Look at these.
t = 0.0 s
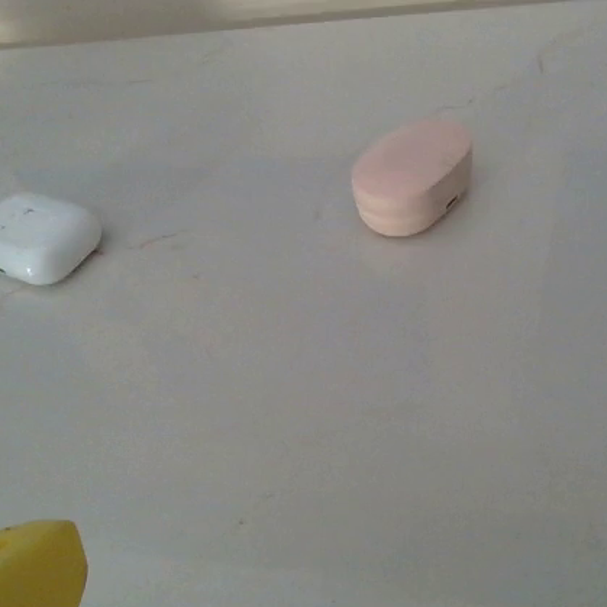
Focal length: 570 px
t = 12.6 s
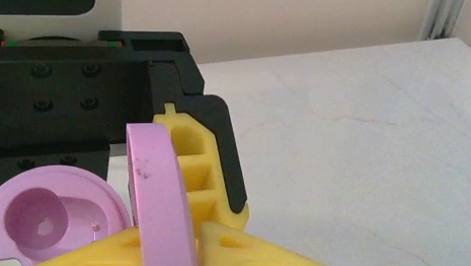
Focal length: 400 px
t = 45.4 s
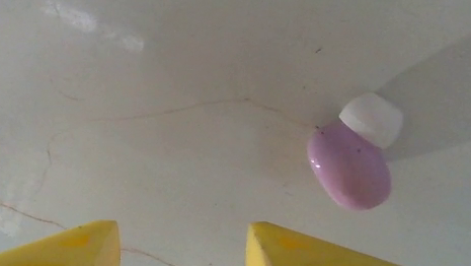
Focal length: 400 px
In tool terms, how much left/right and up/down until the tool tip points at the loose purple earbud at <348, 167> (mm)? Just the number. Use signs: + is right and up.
39, 15
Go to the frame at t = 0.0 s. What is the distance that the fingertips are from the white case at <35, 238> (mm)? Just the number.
229
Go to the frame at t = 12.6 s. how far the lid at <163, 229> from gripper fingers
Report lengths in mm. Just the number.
32
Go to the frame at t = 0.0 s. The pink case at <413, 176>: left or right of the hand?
right
